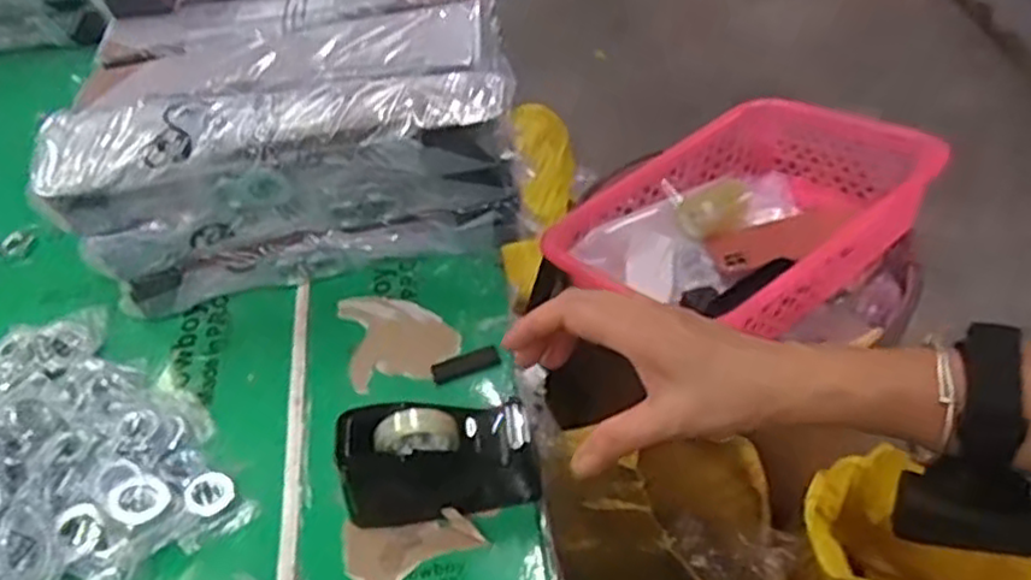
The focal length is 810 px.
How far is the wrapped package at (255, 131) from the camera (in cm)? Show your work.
Opposite edges: (29, 167), (508, 110)
Real size ≈ 33.1 cm
Size in the image = √((508 − 29)² + (167 − 110)²) = 482 px
Distance = focal length × real size ÷ size in the image = 810 × 33.1 ÷ 482 = 55.6 cm
